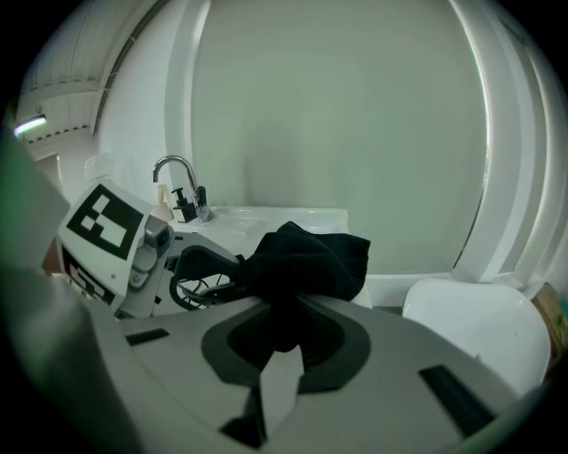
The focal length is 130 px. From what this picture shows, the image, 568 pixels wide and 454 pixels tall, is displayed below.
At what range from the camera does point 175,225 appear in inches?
18.76

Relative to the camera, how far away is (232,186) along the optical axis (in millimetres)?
602

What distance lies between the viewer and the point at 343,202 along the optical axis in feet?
1.682

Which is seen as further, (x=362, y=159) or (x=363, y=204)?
(x=363, y=204)

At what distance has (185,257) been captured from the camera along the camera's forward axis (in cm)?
13.5

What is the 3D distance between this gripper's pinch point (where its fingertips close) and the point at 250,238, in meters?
0.291

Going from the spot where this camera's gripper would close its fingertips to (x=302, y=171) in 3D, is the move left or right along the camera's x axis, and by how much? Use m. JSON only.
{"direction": "right", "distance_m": 0.066}

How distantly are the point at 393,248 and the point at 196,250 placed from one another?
730mm

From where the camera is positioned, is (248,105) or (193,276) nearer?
(193,276)

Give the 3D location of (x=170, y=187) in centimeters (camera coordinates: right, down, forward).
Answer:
(-59.0, -19.1, 53.8)

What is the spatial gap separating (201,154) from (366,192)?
793 mm

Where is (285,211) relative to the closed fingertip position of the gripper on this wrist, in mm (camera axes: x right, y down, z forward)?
(0, -99, 338)

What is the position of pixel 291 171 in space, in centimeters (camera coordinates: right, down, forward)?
(1.7, -21.6, 51.4)

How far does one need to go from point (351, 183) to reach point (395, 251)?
398 millimetres

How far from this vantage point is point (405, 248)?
514 millimetres

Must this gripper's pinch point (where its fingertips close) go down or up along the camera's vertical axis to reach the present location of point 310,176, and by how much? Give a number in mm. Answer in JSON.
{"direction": "up", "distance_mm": 244}

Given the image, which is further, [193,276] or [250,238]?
[250,238]

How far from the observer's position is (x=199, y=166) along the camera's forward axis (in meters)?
0.595

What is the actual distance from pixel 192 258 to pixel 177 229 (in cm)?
46.8

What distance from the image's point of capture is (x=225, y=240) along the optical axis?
1.326 feet

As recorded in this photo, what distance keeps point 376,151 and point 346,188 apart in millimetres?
185

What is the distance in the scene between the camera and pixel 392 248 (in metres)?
0.532

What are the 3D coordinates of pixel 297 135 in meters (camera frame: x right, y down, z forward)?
(0.040, -0.343, 0.452)

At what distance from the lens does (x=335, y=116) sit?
39.3 centimetres

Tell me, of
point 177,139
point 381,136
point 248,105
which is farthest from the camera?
point 177,139

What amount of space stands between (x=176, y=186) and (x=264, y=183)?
0.469m

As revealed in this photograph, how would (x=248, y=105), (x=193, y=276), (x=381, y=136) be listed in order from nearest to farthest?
(x=193, y=276), (x=381, y=136), (x=248, y=105)
